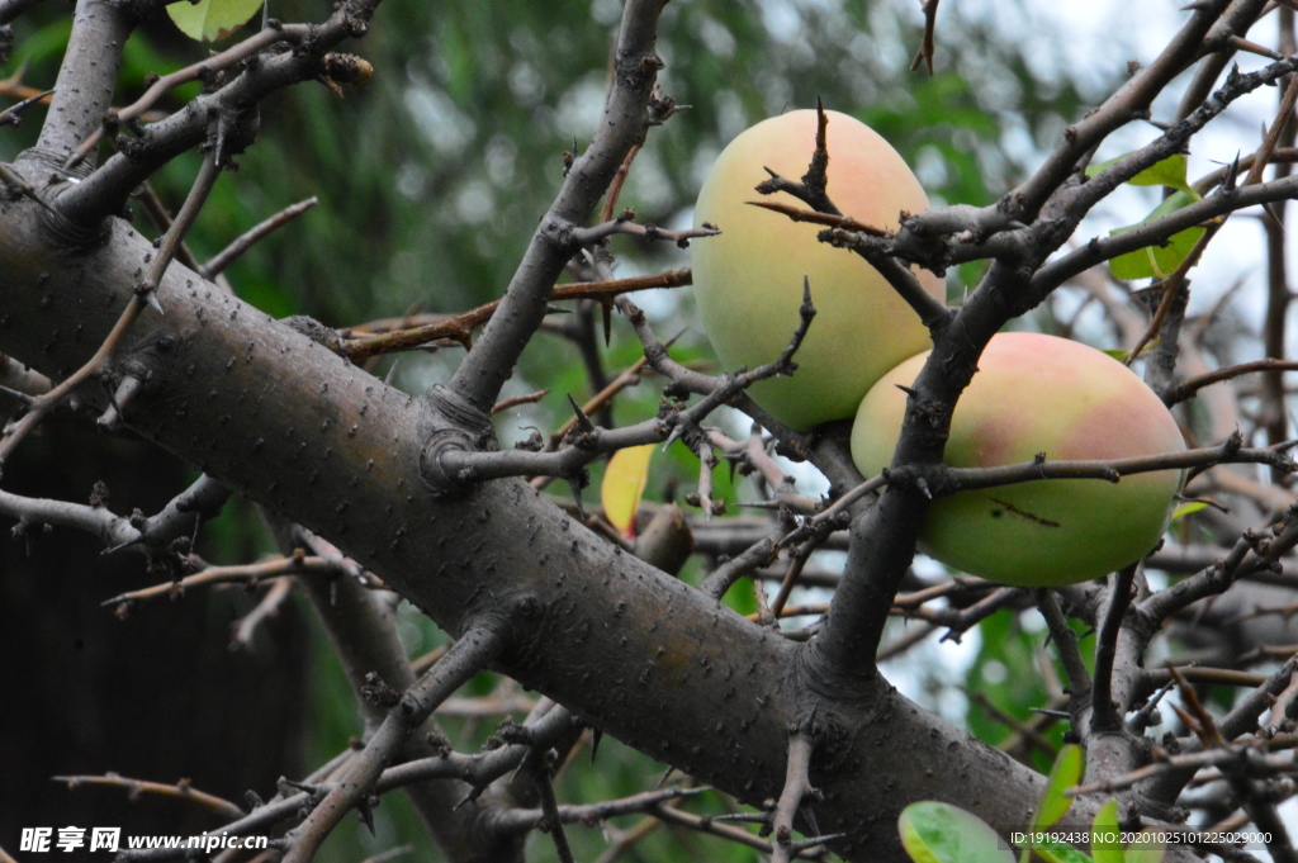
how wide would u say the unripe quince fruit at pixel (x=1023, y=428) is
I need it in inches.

Approximately 2.7 in.

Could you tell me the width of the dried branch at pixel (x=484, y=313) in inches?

Around 0.2 in, I'd say.

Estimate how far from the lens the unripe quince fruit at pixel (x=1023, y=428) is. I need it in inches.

17.3 in.

